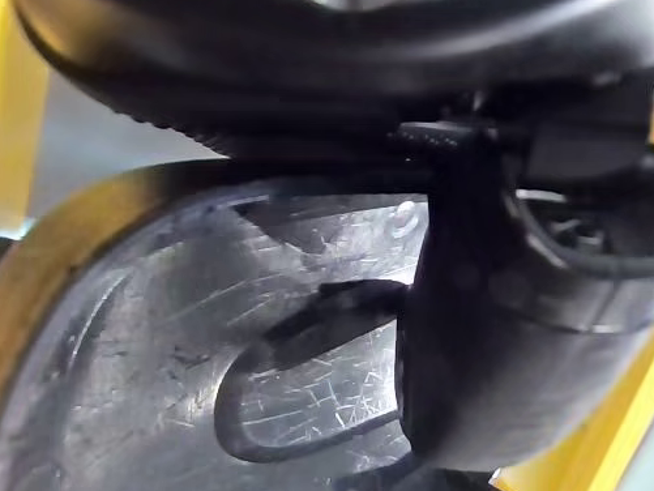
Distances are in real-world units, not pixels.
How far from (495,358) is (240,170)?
54 millimetres

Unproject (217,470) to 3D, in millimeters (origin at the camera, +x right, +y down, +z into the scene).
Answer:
(-27, 55, 95)

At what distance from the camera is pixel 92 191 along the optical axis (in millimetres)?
77

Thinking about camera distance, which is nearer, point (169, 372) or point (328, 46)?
point (328, 46)

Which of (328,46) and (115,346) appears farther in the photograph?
(115,346)

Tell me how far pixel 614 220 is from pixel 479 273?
0.062 ft

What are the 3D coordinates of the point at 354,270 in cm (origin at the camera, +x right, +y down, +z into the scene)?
(0.7, 0.6, 9.1)

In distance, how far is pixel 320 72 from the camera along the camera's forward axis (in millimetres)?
50

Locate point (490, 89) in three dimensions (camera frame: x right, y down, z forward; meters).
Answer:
(0.021, -0.020, 0.050)

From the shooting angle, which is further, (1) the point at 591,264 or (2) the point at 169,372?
(2) the point at 169,372

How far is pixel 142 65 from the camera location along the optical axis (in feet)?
0.17

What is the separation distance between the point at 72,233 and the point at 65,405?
0.03 meters

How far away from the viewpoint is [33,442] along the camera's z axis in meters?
0.07

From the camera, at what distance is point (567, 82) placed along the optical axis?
49mm

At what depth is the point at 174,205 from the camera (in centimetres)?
6.9

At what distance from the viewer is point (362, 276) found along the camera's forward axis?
0.09 meters

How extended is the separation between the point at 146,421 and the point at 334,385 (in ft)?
0.15

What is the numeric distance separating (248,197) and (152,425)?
0.06 meters

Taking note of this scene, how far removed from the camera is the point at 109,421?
8.1 centimetres

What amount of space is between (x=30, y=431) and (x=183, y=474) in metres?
0.04

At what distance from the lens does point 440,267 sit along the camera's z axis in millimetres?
66
